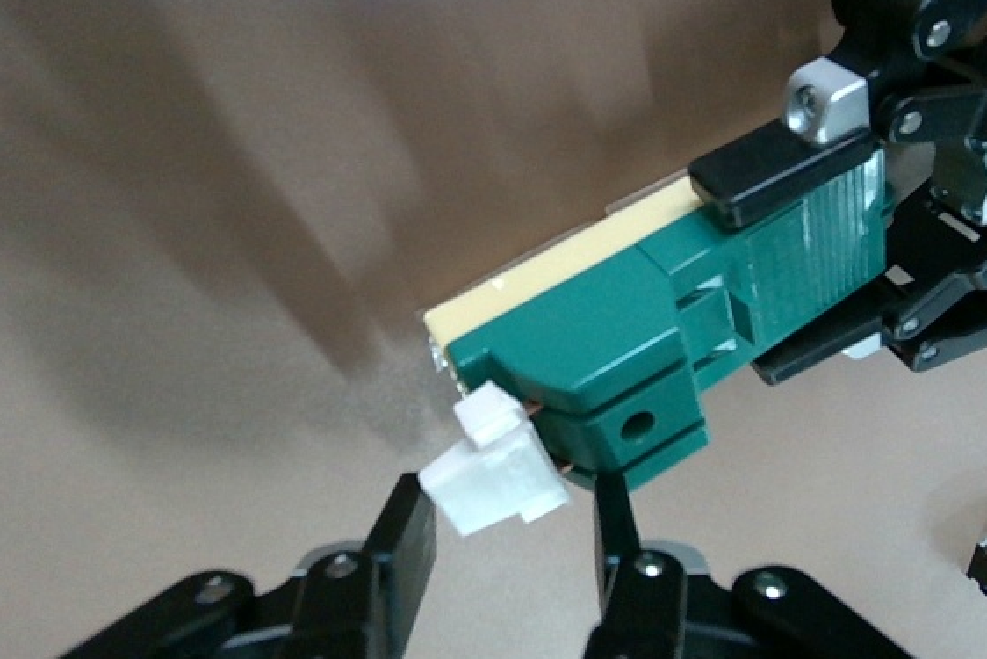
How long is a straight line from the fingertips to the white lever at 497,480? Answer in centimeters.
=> 2.3 centimeters
